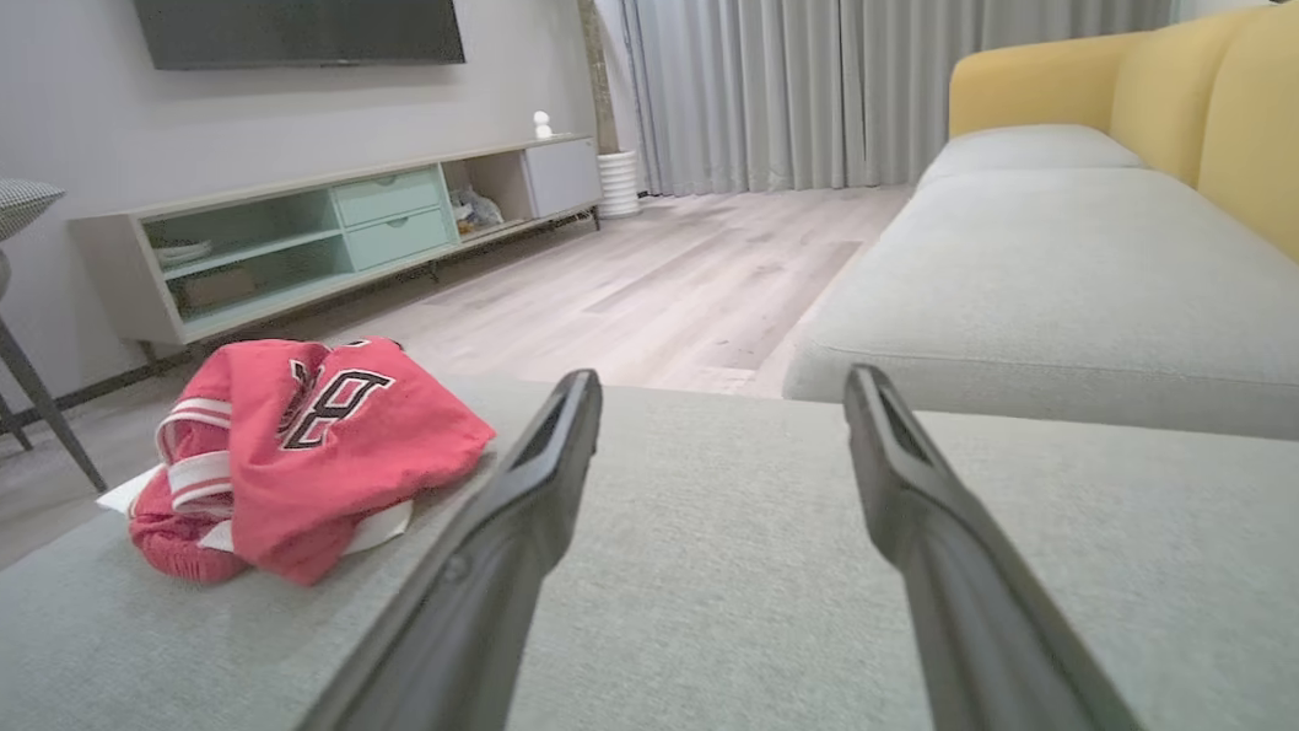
Operator: Claim one says the garment near 312,431 is the smaller object; claim two says the TV stand near 312,237 is the smaller object. Which is right, claim one or claim two? Answer in JSON.
Robot: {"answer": "claim one"}
Operator: Which would leave more of the scene visible when the robot holds it up to its camera, the garment near 312,431 or the TV stand near 312,237? Answer in JSON.
Robot: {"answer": "the garment"}
Operator: In a horizontally flipped, selfie-style version of this photo, is the garment near 312,431 on the left or right? Answer in JSON.
Robot: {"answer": "right"}
Operator: To remove the garment near 312,431 from the shot by discarding one half, left or right, which half goes? Answer in JSON.
Robot: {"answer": "left"}
